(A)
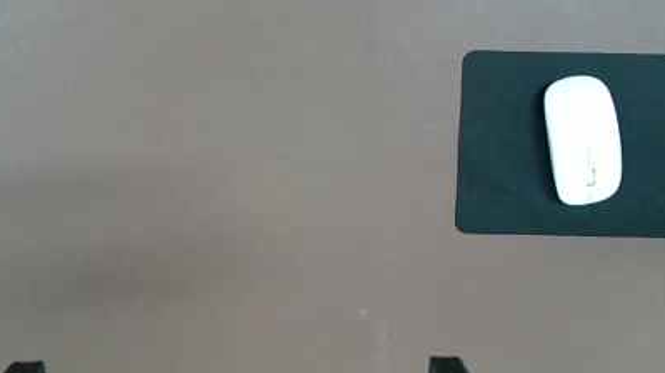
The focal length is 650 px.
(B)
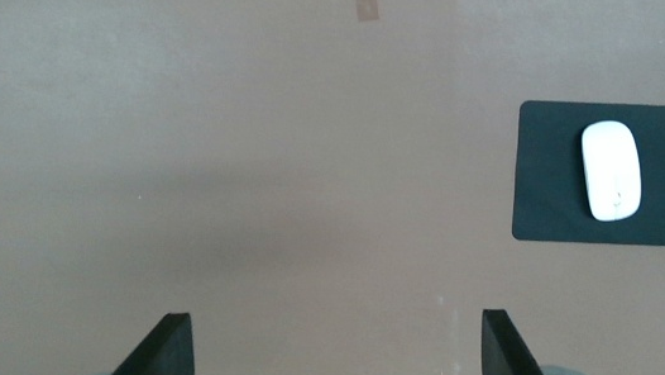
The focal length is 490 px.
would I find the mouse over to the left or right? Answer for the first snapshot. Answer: right
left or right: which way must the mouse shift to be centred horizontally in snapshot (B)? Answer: left
